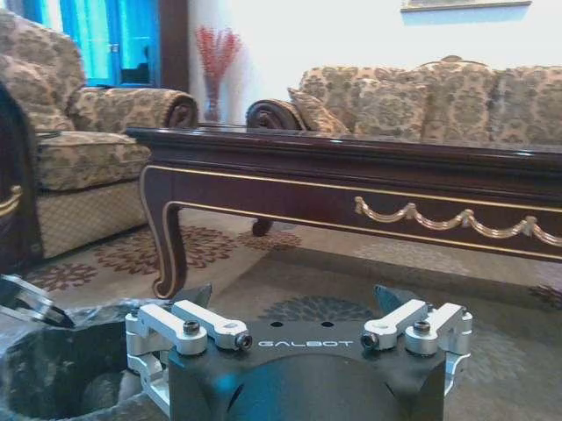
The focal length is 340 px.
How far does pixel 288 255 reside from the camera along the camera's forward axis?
1452 mm

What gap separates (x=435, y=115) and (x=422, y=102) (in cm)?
12.5

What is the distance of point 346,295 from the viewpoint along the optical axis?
113.3cm

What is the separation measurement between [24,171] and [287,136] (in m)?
0.847

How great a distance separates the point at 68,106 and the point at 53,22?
200.9 centimetres

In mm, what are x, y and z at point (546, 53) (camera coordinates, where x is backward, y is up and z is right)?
(-2215, 1037, 1750)

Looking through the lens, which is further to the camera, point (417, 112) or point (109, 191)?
point (417, 112)

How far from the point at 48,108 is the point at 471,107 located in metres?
2.361

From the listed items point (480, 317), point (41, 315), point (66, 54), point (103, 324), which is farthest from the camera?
point (66, 54)

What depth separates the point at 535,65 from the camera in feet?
6.778

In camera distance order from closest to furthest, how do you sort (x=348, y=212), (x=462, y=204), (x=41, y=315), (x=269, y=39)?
(x=41, y=315) → (x=462, y=204) → (x=348, y=212) → (x=269, y=39)

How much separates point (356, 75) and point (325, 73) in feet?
0.737

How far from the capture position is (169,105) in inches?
64.59

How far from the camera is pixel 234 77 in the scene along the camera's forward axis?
9.866 feet

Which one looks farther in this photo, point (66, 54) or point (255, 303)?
point (66, 54)

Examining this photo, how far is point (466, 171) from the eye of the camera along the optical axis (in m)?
0.673

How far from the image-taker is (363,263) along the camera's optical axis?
1402 millimetres

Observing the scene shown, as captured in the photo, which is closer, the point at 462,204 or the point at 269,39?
the point at 462,204

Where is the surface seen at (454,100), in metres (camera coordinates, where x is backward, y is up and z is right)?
(-2.185, 0.720, 1.137)

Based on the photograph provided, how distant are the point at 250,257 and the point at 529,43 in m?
2.337

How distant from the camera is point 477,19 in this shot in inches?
90.84

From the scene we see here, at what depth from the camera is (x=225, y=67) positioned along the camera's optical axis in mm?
2883

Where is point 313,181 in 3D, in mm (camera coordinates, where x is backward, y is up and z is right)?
(-798, 71, 84)
